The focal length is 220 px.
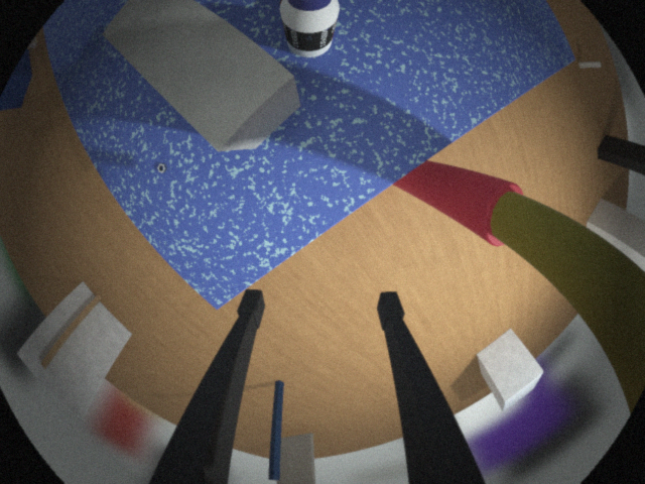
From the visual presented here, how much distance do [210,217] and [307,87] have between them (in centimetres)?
16.7

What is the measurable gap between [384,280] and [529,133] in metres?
1.242

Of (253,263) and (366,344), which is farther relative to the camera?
(366,344)

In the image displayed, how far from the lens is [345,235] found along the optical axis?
95.4cm

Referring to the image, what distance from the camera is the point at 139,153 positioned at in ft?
0.581

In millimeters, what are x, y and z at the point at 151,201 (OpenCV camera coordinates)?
(-202, -48, 202)

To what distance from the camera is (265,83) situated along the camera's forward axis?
3.66 inches

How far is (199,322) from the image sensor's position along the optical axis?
1142 mm

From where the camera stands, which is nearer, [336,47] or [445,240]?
[336,47]

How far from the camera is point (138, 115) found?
15.8 centimetres

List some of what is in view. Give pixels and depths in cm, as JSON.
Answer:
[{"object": "bottle", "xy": [309, 25], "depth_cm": 9.9}, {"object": "block", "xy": [206, 71], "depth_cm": 8.5}, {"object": "nut", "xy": [164, 167], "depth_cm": 18.4}]

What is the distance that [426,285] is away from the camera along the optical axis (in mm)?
1108

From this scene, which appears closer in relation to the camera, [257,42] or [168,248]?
[257,42]

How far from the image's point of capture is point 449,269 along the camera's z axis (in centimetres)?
107.5

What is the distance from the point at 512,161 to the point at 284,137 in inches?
50.69

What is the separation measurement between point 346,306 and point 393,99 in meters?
1.063

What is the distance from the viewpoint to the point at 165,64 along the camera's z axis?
7.8cm

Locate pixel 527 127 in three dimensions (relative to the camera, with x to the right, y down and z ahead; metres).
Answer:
(1.164, -0.649, 0.732)
